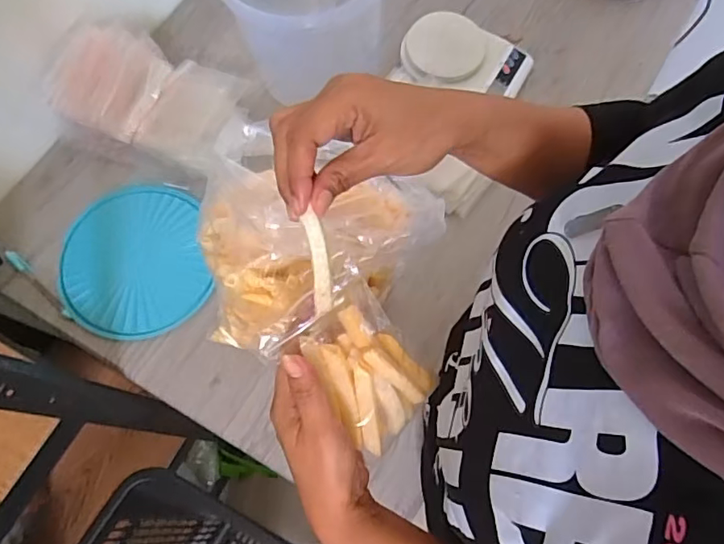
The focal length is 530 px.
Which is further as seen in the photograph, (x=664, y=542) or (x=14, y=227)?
(x=14, y=227)

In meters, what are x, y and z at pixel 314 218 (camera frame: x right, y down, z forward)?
(-0.028, -0.031, 0.335)

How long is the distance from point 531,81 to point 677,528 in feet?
2.519

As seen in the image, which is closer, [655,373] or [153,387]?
[655,373]

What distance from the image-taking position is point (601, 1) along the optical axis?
0.872 m

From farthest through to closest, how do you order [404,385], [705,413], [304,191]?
1. [404,385]
2. [304,191]
3. [705,413]

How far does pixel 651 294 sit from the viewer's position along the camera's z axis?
0.699 feet

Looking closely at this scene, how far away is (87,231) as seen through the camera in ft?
2.427

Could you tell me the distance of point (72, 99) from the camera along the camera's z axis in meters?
0.708

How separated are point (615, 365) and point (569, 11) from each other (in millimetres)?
822

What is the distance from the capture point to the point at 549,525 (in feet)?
0.719

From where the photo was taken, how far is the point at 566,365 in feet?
0.825

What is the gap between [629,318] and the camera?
21.7 cm

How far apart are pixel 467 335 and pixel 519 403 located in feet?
0.282

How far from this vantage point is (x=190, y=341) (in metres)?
0.688

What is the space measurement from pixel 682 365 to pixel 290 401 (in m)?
0.241

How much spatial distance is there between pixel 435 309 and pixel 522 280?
0.370 meters

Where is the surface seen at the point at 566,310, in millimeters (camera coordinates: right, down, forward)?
(109, 21, 269)

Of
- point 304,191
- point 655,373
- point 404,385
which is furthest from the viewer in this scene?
point 404,385

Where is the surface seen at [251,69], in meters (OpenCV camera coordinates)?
(-0.165, -0.304, 0.860)

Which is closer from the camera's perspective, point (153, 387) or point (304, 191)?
point (304, 191)

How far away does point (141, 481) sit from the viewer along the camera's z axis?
0.590 metres

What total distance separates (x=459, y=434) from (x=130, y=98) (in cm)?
65.8
